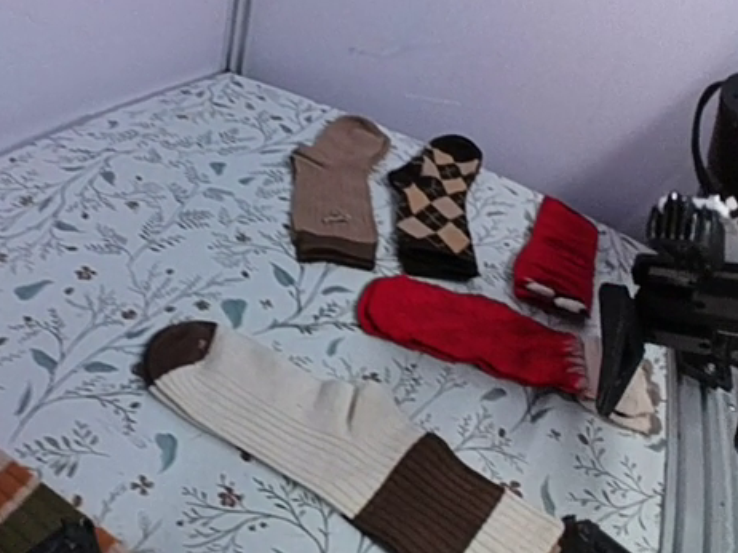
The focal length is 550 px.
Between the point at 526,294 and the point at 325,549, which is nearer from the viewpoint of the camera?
the point at 325,549

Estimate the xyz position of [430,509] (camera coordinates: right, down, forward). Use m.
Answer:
(0.037, 0.135, 0.297)

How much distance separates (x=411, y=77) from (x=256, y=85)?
0.238 metres

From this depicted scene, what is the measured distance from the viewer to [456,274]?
497mm

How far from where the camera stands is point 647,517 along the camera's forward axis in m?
0.331

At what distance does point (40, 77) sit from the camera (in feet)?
1.735

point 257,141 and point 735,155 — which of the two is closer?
point 735,155

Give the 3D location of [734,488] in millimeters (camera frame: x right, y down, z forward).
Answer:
(310, 174, 365)

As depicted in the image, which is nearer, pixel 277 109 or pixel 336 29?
pixel 277 109

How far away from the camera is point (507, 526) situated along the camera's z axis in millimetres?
292

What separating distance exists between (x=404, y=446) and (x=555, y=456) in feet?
0.386

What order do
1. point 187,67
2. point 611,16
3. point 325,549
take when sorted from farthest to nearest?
point 187,67
point 611,16
point 325,549

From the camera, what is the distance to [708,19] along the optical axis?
1.833 feet

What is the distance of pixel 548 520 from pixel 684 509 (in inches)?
5.62

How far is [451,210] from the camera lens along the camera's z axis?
58.9 centimetres

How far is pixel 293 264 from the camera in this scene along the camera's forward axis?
0.462 m

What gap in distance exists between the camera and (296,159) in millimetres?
588

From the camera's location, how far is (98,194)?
1.569ft

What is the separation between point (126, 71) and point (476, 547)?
70.2 centimetres

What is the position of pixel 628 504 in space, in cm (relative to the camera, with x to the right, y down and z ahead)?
(18.8, 16.0, 33.8)

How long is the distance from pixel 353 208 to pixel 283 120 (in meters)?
0.236

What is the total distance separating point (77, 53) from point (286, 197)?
1.101ft

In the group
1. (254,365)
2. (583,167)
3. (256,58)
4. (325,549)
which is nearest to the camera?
(325,549)
